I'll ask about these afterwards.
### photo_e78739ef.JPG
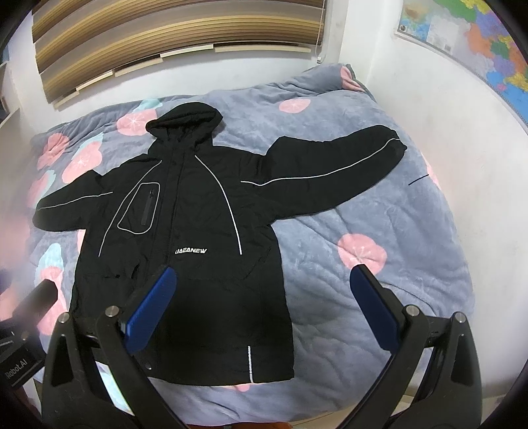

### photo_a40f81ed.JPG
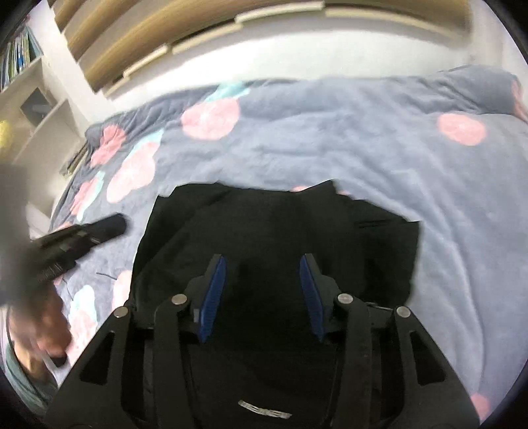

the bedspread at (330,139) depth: 40 cm
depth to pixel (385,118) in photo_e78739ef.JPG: 47 cm
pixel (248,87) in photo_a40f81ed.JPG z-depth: 55 cm
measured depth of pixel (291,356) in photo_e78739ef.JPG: 29 cm
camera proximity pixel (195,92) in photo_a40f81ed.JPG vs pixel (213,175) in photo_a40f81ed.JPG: pixel (213,175) in photo_a40f81ed.JPG
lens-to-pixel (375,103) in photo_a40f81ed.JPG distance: 39 cm
